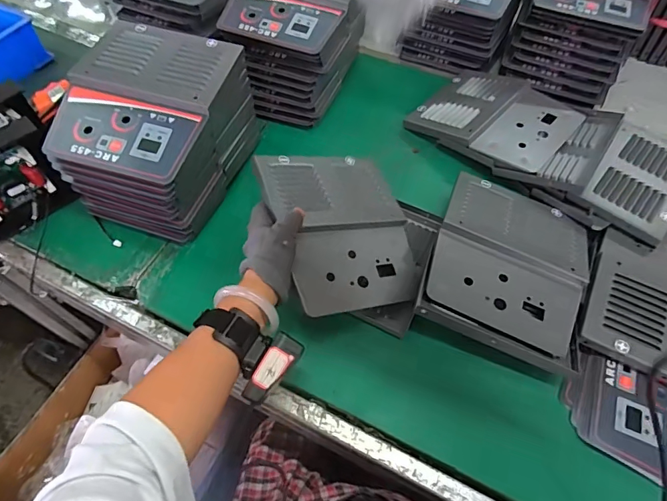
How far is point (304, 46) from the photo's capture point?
60.1 cm

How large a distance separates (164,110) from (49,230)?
25.3 cm

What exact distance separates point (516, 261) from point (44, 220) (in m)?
0.632

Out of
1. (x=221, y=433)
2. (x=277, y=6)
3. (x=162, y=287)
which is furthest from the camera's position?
(x=221, y=433)

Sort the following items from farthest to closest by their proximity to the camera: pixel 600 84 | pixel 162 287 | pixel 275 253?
pixel 600 84 > pixel 162 287 > pixel 275 253

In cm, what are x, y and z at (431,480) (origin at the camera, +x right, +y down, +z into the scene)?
(9.8, 23.2, 45.0)

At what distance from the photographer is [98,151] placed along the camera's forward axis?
1.605 feet

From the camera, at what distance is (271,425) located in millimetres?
687

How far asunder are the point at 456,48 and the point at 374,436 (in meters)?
0.649

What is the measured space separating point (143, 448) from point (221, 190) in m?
0.364

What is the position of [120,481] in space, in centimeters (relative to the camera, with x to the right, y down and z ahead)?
(-14.3, 15.5, 29.6)

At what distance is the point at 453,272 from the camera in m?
0.507

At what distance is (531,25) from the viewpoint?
0.686m

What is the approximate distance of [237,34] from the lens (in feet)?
2.029

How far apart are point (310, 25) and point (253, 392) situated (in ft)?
1.652

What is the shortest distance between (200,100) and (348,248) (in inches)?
9.83

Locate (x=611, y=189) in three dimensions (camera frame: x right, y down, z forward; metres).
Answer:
(0.371, -0.082, 0.580)

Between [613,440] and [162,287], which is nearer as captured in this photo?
[613,440]

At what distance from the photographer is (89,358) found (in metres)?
0.798

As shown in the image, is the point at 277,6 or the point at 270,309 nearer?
the point at 270,309

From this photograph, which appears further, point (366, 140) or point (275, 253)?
point (366, 140)

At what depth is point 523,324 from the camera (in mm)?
493

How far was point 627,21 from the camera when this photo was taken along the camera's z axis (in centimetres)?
63.0
